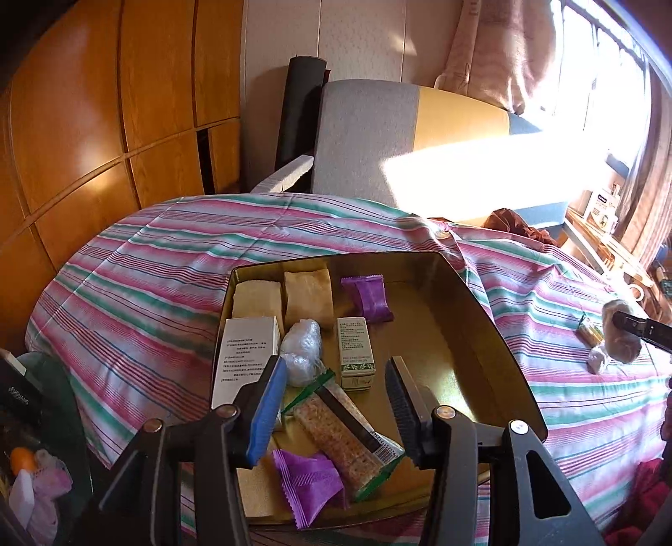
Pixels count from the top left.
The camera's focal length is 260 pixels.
The real-world distance between the spot at pixel (414, 112) and the spot at pixel (174, 264) is approximately 0.933 m.
The Euclidean distance from the spot at pixel (387, 308) to the spot at pixel (247, 245) measures 0.264 m.
The spot at pixel (247, 245) sits 0.423 m from the camera.
Measured point to point, the spot at pixel (348, 222) and the spot at pixel (238, 456) are 0.462 m apart.
The spot at pixel (414, 112) is more remote from the camera than the spot at pixel (238, 456) by 0.697 m.
Of the two, the spot at pixel (348, 222) and the spot at pixel (387, 308), the one nearest the camera is the spot at pixel (387, 308).
